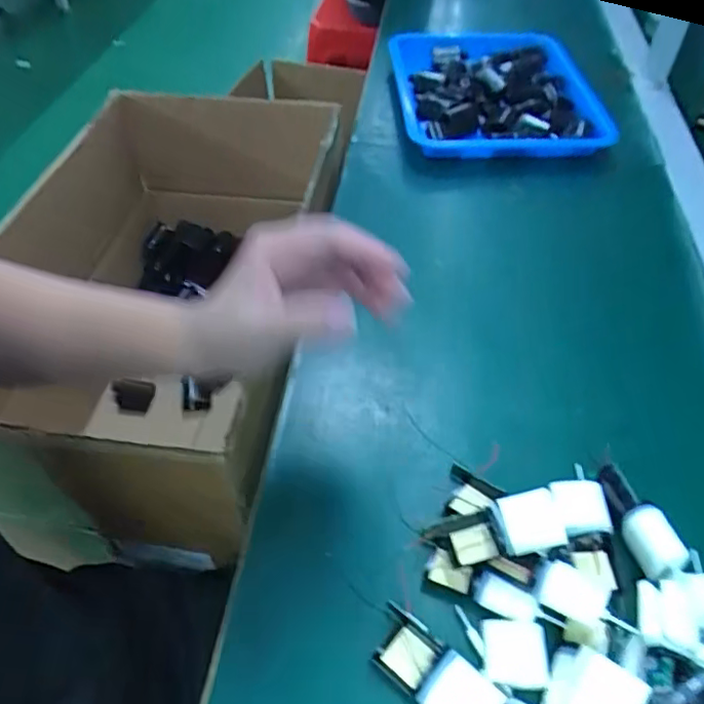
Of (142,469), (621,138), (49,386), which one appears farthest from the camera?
(621,138)

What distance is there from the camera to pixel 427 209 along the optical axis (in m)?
0.740

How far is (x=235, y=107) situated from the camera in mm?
707

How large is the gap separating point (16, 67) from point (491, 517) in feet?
7.791

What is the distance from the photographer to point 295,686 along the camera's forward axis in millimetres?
362

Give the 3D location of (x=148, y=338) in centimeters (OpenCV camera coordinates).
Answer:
(-13.6, -0.9, 39.6)

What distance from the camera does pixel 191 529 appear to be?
1.662 feet

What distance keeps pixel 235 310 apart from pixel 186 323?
41mm

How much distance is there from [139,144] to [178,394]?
33.8 cm

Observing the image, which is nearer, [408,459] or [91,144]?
[408,459]

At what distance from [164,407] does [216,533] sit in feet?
1.099

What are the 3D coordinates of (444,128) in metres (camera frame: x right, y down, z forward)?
(0.125, -0.301, 0.798)

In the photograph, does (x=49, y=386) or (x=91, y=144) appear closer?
(x=49, y=386)

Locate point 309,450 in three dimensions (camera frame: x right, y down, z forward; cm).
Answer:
(-3.4, 7.8, 47.4)

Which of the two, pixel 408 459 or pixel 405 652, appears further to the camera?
pixel 408 459

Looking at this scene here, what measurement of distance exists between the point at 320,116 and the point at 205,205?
0.851 ft

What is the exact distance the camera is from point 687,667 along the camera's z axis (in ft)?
1.046

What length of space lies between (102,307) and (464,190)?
0.496 metres

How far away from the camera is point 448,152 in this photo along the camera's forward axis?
0.708 meters

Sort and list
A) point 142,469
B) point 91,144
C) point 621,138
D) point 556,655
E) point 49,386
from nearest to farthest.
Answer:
point 556,655 < point 49,386 < point 142,469 < point 621,138 < point 91,144

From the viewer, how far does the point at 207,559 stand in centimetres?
54.4

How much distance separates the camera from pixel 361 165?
728 millimetres

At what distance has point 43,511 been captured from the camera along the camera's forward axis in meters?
0.526
